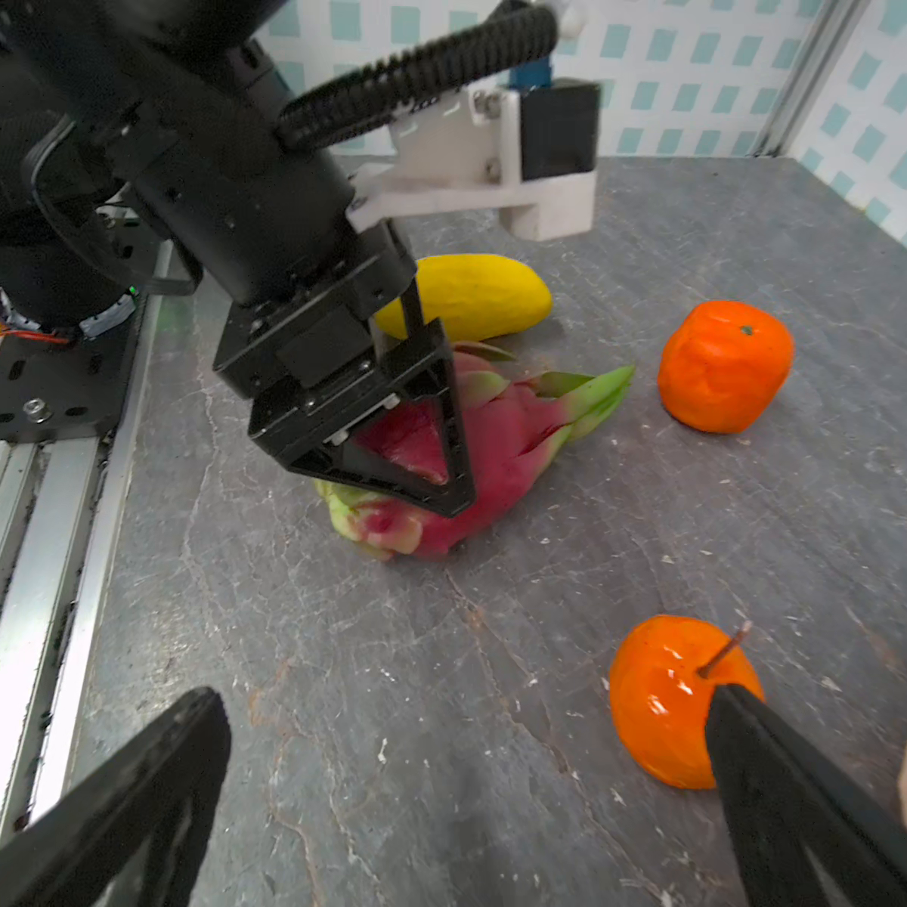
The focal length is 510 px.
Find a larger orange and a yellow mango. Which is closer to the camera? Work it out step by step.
Larger orange: at (728, 357), depth ≈ 29.6 cm
Yellow mango: at (486, 294), depth ≈ 33.6 cm
Compare the depths: 29.6 < 33.6
Answer: larger orange
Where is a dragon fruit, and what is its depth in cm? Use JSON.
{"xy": [526, 417], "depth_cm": 24.6}
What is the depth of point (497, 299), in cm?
33.9
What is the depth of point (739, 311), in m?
0.312
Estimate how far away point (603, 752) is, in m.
0.218
